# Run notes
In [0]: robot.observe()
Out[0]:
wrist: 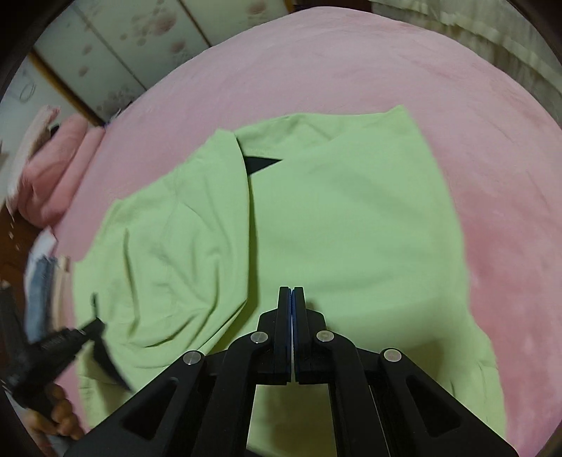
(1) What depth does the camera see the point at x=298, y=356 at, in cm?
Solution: Around 7.7 centimetres
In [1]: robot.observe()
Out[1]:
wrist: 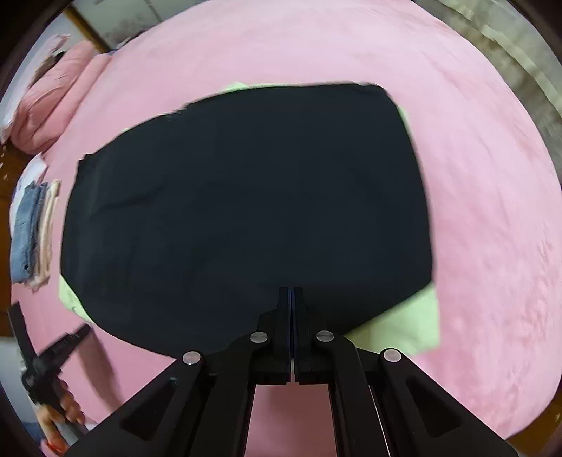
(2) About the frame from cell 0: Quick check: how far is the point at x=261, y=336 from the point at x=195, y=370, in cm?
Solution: Around 3.2 centimetres
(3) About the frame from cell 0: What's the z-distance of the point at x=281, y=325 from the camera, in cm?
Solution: Around 9.7 centimetres
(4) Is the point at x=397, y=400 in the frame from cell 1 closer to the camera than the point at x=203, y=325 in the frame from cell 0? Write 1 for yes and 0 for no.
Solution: 1
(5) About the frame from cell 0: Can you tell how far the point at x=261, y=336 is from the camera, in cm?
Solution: Around 8.6 centimetres
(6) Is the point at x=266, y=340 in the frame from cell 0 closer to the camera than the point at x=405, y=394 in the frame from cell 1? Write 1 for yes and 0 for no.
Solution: 0
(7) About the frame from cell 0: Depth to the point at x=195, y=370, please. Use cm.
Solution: Around 6.7 centimetres
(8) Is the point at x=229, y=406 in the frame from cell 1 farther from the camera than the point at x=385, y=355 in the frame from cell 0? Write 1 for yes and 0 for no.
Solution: 0
